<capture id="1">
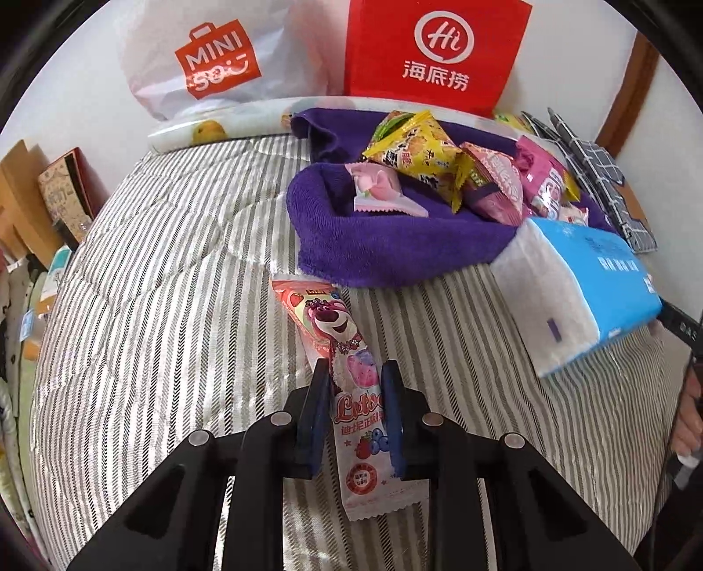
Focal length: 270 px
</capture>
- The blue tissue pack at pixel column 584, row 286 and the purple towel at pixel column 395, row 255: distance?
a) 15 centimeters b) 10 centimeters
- b
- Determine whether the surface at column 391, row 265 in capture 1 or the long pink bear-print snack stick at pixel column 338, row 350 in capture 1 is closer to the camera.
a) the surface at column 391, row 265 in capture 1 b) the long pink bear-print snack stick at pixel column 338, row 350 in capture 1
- b
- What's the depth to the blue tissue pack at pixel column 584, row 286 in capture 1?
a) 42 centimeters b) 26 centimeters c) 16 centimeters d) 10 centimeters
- d
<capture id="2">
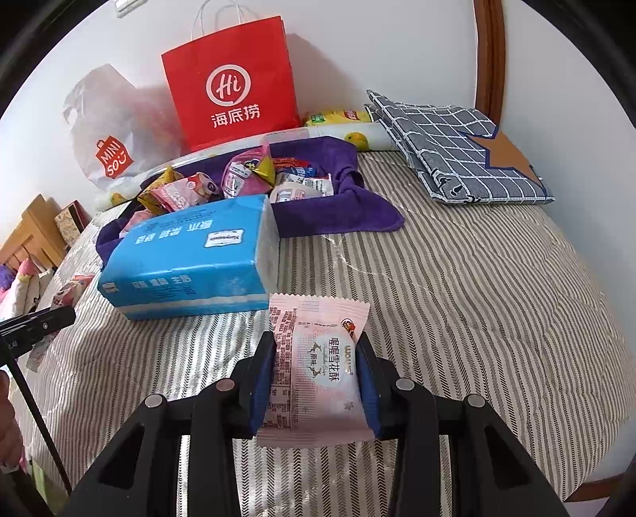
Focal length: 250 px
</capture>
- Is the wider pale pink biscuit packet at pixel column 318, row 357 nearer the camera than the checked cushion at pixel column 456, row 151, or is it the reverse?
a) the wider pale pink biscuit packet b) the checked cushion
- a
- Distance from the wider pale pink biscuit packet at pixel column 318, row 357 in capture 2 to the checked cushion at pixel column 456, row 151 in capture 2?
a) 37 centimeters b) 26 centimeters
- a
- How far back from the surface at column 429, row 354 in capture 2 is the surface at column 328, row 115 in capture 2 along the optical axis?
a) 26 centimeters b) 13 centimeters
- a
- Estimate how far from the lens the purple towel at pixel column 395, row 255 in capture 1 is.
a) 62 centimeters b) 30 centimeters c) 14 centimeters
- c
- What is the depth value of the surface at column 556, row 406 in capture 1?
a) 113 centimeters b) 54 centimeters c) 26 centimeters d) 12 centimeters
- d
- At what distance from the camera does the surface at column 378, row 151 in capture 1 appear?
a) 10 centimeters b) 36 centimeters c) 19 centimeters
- c
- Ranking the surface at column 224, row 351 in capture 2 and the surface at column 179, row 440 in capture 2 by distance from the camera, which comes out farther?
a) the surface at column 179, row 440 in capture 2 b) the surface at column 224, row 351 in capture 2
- b
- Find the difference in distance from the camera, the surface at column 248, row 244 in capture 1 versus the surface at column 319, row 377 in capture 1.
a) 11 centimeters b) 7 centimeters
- b
